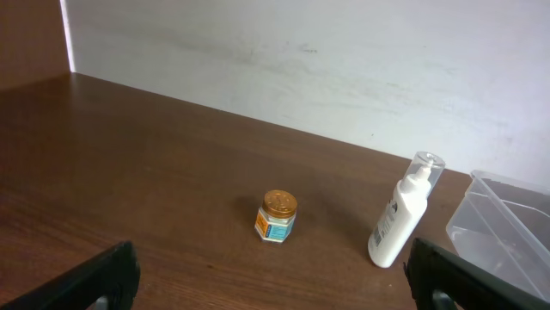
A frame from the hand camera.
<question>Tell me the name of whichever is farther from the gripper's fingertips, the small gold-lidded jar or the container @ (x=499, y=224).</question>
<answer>the container</answer>
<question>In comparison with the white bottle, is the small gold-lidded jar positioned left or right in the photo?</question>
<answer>left</answer>
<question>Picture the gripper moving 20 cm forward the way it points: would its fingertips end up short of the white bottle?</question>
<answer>no</answer>
